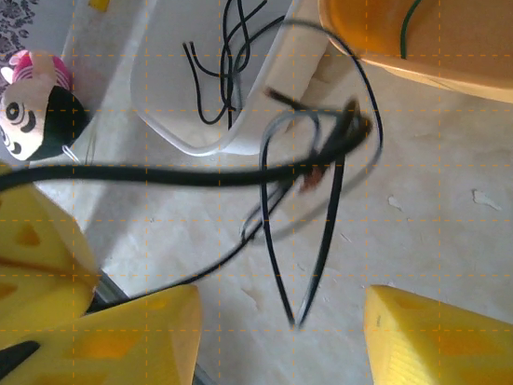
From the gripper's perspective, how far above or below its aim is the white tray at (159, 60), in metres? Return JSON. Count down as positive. {"down_m": -0.012}
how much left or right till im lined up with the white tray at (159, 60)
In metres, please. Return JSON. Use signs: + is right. {"right_m": -0.112}
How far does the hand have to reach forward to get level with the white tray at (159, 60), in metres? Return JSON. {"value_m": 0.282}
